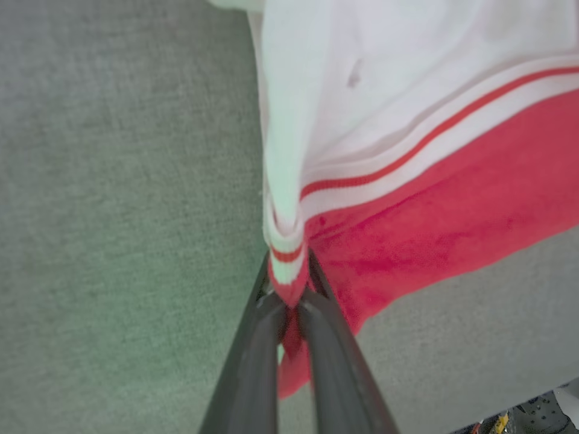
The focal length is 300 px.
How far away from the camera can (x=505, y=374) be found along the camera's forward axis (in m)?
0.175

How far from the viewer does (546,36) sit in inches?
4.17

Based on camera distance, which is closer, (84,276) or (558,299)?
(84,276)

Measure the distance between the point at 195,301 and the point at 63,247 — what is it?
0.168 ft

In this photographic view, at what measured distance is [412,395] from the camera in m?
0.164

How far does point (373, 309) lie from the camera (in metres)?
0.132

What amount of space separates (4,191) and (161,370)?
90 millimetres

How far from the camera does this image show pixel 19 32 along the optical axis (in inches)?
3.53

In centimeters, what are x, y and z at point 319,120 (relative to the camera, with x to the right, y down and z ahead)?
(0.9, -3.2, 9.6)

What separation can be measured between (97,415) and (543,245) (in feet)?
0.739

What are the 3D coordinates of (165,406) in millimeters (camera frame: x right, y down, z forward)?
(-56, 85, 133)

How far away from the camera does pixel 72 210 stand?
103mm

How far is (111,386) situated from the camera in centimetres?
12.6

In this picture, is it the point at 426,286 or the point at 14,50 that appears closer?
the point at 14,50

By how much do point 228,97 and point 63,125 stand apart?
0.184ft

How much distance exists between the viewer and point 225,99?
0.102 m

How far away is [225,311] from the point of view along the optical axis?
123 mm

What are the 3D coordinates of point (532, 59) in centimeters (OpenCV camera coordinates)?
(9.4, -6.1, 10.9)

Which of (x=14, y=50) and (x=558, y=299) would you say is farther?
(x=558, y=299)

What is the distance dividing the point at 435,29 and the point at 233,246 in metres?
0.104

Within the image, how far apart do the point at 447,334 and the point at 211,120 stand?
0.502ft
